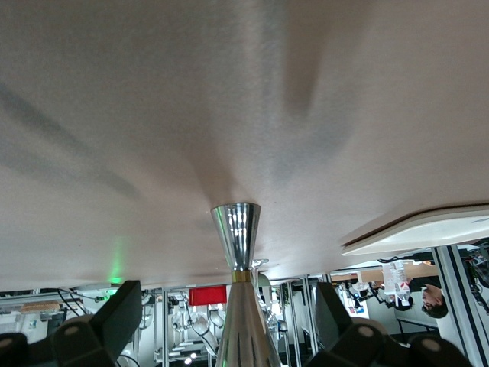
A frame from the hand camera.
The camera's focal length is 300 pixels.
How far is the jigger at (x=236, y=237) from my fingertips?
a) 64 millimeters b) 119 millimeters
Answer: a
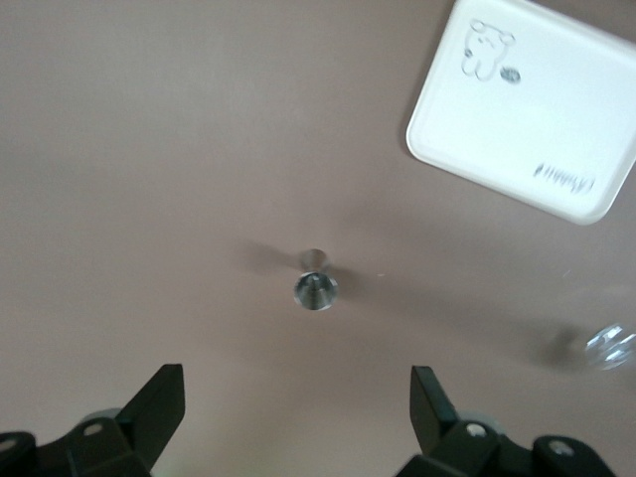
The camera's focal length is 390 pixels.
How far is the jigger at (x=315, y=288) from my fingertips?
a) 63 millimeters b) 103 millimeters c) 277 millimeters d) 169 millimeters
Answer: c
